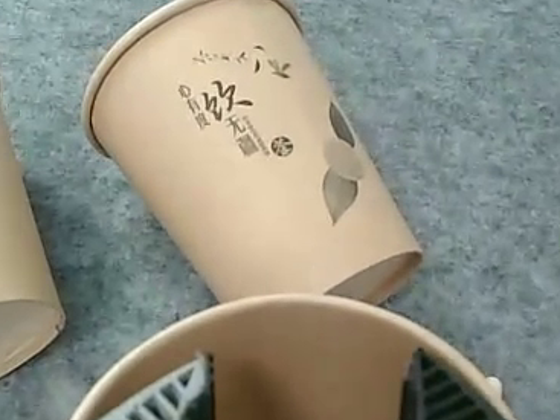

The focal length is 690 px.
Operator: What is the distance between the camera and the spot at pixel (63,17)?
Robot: 287 mm.
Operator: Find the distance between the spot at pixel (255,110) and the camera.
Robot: 178 mm.
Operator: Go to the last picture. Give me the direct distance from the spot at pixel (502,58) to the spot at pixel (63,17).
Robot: 182 mm.
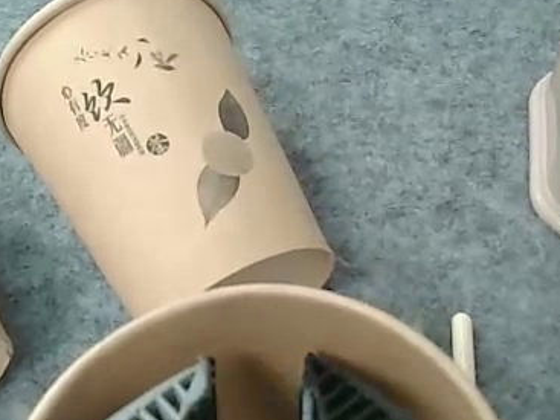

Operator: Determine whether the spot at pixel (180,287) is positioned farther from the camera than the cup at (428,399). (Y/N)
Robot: Y.
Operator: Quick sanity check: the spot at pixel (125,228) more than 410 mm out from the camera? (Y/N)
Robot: N.
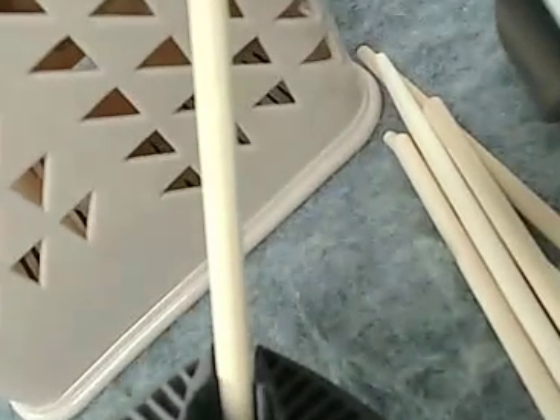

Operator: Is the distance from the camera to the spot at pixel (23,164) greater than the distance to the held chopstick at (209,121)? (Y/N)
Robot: Y.
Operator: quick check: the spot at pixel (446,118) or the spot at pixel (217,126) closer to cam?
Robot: The spot at pixel (217,126).
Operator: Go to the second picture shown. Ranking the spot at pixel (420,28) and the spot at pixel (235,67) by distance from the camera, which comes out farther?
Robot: The spot at pixel (420,28).
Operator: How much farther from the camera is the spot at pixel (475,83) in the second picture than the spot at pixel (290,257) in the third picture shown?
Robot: 60 mm.
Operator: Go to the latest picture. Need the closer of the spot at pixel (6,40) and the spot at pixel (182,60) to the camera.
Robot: The spot at pixel (6,40).
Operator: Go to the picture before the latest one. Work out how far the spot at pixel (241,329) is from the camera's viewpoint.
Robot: 127 mm.
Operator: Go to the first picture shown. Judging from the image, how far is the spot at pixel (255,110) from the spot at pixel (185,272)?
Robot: 70 mm.
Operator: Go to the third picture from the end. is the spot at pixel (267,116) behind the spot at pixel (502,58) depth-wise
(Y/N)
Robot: N.
